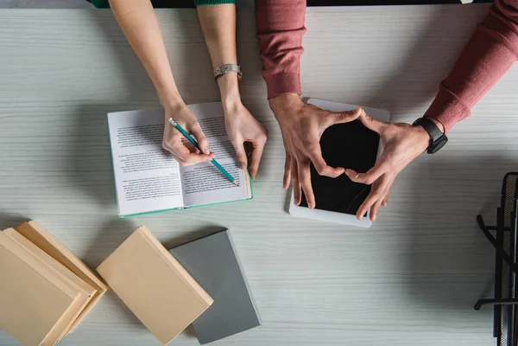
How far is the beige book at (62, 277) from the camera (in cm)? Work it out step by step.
Edges: (11, 228), (53, 345)
True size ≈ 26.4 cm
Size in the image = √((53 − 11)² + (345 − 228)²) = 124 px
Focal length ≈ 380 px
Distance from the camera = focal length × true size ÷ size in the image = 380 × 26.4 ÷ 124 = 80.9 cm
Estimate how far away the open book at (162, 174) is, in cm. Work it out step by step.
Edges: (115, 194), (250, 176)
True size ≈ 29.9 cm
Size in the image = √((250 − 115)² + (194 − 176)²) = 136 px
Distance from the camera = focal length × true size ÷ size in the image = 380 × 29.9 ÷ 136 = 83.5 cm
